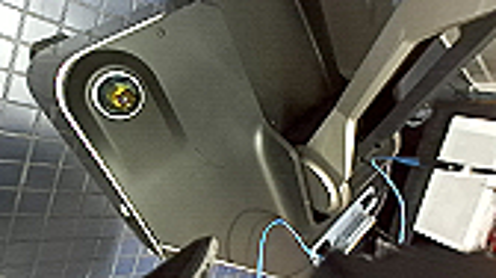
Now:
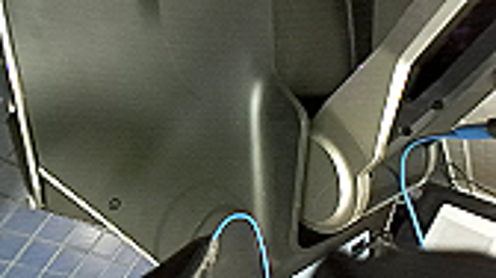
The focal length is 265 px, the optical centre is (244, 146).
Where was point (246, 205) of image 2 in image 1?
[275, 213]
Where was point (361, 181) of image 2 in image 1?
[342, 189]
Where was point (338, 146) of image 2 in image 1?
[322, 167]
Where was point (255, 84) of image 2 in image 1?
[255, 138]
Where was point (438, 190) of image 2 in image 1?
[448, 105]
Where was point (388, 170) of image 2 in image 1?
[361, 166]
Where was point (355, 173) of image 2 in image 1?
[337, 184]
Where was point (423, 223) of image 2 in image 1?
[439, 139]
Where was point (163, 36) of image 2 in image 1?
[192, 145]
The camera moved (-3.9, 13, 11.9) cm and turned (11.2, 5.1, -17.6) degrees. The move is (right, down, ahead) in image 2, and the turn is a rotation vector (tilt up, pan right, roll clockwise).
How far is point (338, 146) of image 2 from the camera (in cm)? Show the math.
Same point in image 1: (322, 167)
Lens distortion: small
Corrected for the turn = (322, 167) rotated by (-11.2, -5.1, 17.6) degrees = (282, 239)
Disparity in y = 239 - 146 = 93 px
Pixels from centre = 239 - 146 = 93 px
Depth = (focal length × move down - pixels from centre × move ahead) / disparity = (265 × 13 - 93 × 11.9) / 93 = (3445 - 1106.7) / 93 = 2338.3 / 93 = 25.1 cm
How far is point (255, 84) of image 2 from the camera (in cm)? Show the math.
Same point in image 1: (255, 138)
Lens distortion: small
Corrected for the turn = (255, 138) rotated by (-11.2, -5.1, 17.6) degrees = (226, 190)
Disparity in y = 190 - 84 = 106 px
Pixels from centre = 190 - 146 = 44 px
Depth = (focal length × move down - pixels from centre × move ahead) / disparity = (265 × 13 - 44 × 11.9) / 106 = (3445 - 523.6) / 106 = 2921.4 / 106 = 27.6 cm
